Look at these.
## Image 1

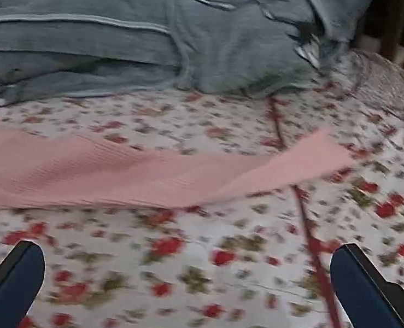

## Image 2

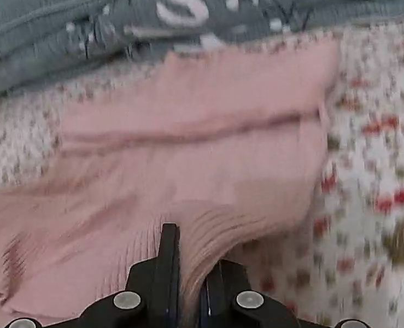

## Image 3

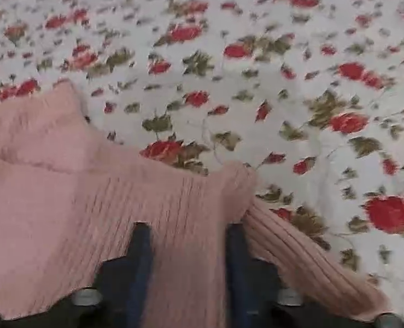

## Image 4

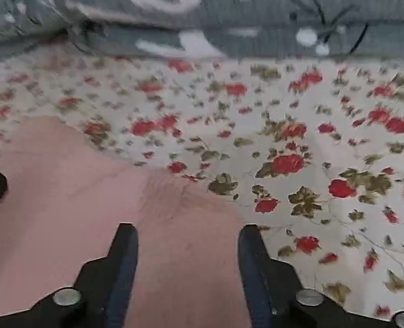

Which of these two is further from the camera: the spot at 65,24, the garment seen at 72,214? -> the spot at 65,24
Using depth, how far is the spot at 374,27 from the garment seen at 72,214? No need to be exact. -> approximately 32 cm
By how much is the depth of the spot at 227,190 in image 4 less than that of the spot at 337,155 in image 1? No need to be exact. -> 14 cm
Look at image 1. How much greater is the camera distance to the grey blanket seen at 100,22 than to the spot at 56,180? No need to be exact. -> approximately 12 cm
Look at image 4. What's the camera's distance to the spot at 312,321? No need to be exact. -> approximately 7 cm
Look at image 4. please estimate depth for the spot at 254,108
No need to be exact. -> approximately 29 cm
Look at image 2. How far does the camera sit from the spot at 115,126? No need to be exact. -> approximately 42 cm
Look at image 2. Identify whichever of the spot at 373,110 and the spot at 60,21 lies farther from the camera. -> the spot at 60,21
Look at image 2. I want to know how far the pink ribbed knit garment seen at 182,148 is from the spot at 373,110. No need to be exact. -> approximately 21 cm
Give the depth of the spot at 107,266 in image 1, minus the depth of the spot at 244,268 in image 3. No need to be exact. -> 15 cm
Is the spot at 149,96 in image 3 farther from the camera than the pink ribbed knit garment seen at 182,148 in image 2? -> no
